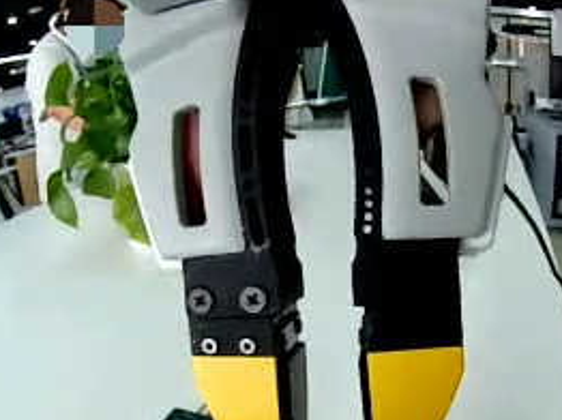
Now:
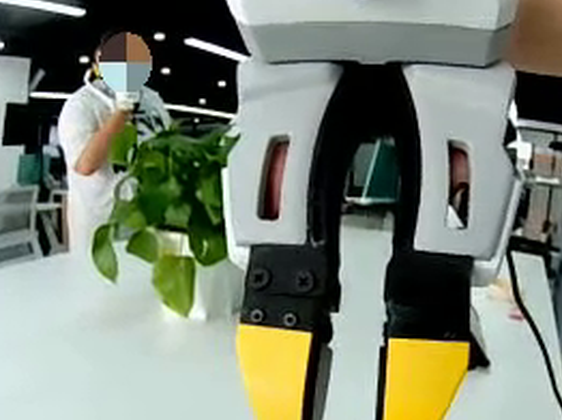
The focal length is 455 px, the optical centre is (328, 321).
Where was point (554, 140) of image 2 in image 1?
[507, 23]
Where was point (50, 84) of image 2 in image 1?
out of view
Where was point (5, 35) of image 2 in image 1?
out of view
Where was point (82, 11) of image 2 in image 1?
out of view
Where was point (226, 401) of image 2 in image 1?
hidden
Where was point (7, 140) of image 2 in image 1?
out of view
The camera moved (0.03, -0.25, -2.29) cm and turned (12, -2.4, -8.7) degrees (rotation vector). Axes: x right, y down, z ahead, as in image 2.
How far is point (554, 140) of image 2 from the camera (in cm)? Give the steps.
In image 1: (507, 23)
Lens distortion: too large to triangulate
Depth by eye ~ 509.4 cm
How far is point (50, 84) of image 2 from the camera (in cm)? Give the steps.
In image 1: out of view, so can't triangulate
Depth by eye ~ 401.1 cm
